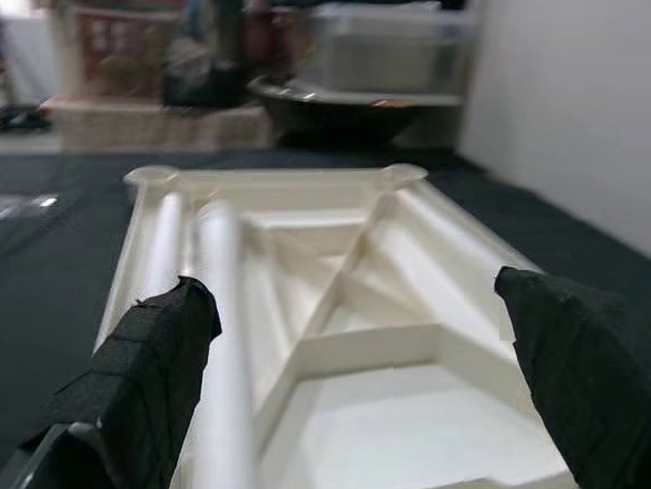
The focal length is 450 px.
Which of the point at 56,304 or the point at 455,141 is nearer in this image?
the point at 56,304

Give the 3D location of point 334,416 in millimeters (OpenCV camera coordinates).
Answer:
(5, 105, 270)

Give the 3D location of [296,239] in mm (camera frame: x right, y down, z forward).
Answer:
(-28, -5, 430)

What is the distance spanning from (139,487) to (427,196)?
19.61 inches

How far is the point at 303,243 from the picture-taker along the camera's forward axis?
0.430 m

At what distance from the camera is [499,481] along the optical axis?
0.213 metres

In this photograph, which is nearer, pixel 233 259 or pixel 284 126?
pixel 233 259

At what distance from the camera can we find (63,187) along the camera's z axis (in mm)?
540

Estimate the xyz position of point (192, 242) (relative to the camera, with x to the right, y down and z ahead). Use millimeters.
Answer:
(-118, -1, 396)

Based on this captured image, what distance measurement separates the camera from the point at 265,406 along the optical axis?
25.5 centimetres

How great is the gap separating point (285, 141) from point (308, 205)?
347 mm

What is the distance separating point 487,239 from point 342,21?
1.551 feet

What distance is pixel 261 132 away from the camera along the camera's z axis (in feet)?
3.259

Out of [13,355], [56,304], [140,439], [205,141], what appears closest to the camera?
[140,439]

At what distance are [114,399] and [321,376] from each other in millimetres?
250

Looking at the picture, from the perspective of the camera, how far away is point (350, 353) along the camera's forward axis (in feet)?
1.003

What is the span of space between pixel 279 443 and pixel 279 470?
18 mm

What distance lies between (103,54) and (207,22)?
0.219m

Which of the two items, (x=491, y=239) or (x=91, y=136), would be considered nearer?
(x=491, y=239)

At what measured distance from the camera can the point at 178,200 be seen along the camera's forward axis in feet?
1.561

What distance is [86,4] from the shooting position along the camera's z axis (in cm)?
87.2

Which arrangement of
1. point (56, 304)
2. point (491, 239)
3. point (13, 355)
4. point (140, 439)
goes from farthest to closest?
point (491, 239) → point (56, 304) → point (13, 355) → point (140, 439)

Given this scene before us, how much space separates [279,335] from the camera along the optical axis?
31.7 cm
